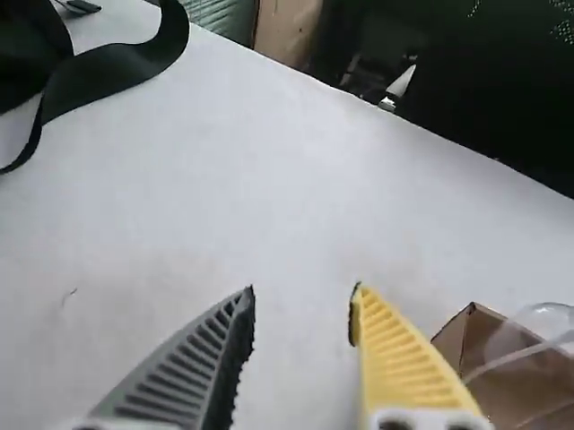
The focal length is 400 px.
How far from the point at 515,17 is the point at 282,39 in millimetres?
804

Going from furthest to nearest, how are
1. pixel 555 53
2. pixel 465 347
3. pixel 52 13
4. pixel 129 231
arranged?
1. pixel 555 53
2. pixel 52 13
3. pixel 129 231
4. pixel 465 347

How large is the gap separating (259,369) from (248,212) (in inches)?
5.01

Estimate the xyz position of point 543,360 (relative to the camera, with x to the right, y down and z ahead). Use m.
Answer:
(0.116, 0.066, 0.184)

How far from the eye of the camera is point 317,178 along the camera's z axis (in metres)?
0.379

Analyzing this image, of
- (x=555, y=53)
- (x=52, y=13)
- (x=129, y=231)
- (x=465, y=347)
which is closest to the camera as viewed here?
(x=465, y=347)

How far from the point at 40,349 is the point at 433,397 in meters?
0.221

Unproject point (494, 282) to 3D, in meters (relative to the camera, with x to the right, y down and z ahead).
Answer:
(0.175, 0.057, 0.344)

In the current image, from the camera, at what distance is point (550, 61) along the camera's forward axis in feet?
1.584

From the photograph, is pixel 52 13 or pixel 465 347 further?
pixel 52 13

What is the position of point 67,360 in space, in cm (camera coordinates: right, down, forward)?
(-12.1, 8.0, 22.4)

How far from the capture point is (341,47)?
5.544ft

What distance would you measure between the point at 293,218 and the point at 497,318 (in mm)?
166

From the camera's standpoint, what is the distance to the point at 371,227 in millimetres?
353

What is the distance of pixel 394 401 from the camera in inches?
3.31

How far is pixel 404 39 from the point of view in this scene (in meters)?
1.556

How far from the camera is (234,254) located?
29.8 cm

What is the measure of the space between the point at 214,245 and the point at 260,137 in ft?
0.467

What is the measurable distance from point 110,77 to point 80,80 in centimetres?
3.0

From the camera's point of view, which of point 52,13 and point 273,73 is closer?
point 52,13

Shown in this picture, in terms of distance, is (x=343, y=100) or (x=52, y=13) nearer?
(x=52, y=13)

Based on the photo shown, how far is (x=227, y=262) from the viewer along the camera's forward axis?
29.2 centimetres

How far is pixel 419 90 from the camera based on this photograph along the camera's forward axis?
62.8 centimetres
